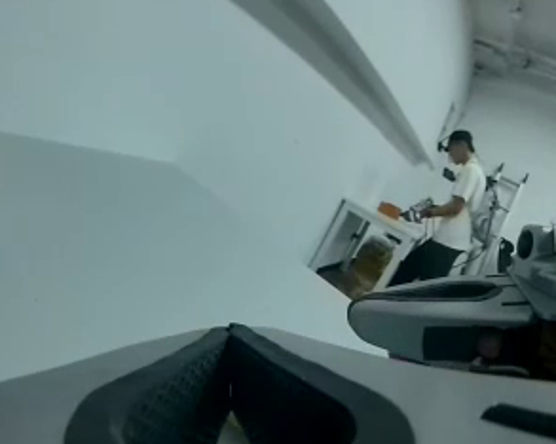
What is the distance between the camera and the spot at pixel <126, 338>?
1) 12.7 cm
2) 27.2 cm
2
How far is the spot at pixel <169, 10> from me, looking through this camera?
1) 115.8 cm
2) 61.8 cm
2
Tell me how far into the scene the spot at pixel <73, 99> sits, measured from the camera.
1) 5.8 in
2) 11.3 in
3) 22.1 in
3
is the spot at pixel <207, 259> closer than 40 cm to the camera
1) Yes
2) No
2
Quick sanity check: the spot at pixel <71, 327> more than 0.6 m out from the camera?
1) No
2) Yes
1
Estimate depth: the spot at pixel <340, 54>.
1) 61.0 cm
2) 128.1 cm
2
